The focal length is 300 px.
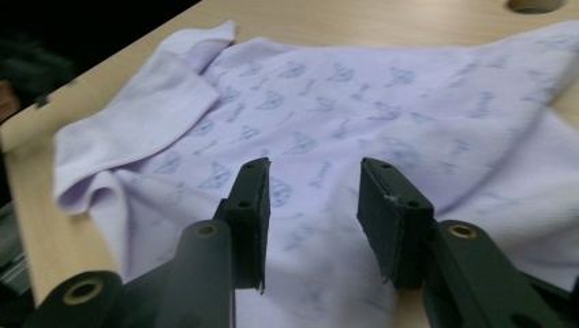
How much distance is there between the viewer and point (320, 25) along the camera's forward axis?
40.3cm

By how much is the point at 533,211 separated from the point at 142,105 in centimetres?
39.6

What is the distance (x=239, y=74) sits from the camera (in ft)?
1.24

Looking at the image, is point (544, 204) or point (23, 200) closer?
point (544, 204)

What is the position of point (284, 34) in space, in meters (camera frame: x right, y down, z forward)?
(-0.006, -0.180, 0.414)

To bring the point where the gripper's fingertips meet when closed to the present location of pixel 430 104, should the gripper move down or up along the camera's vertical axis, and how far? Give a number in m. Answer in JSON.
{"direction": "up", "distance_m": 0.055}

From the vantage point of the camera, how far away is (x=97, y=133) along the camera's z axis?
0.35m

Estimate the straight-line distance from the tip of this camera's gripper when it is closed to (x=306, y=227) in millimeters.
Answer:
107

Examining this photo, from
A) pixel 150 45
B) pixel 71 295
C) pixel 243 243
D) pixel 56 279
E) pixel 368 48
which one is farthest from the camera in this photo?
pixel 150 45

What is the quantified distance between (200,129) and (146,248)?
0.13 m

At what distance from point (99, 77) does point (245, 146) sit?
0.38 m

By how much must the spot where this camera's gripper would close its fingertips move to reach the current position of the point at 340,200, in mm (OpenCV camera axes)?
(28, 19, 98)

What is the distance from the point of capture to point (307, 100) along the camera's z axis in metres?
0.30

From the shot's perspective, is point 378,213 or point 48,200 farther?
point 48,200

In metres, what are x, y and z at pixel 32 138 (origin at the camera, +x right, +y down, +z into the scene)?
(-0.365, -0.035, 0.419)

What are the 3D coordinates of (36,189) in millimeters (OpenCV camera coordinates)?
(-288, 29, 335)

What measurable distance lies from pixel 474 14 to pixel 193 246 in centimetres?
38.8

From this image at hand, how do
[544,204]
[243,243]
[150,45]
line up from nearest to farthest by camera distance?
[243,243]
[544,204]
[150,45]

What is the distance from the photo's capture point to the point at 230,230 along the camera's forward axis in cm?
7.6

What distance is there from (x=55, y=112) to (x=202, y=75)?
0.834ft

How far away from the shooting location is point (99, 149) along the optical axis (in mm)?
324

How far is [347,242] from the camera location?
187 mm

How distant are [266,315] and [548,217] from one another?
171 mm

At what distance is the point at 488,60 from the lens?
10.10 inches

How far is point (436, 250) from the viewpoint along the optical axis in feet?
0.22

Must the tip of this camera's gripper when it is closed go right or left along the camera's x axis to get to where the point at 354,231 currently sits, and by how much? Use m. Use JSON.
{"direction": "right", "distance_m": 0.033}

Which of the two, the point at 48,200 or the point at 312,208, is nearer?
the point at 312,208
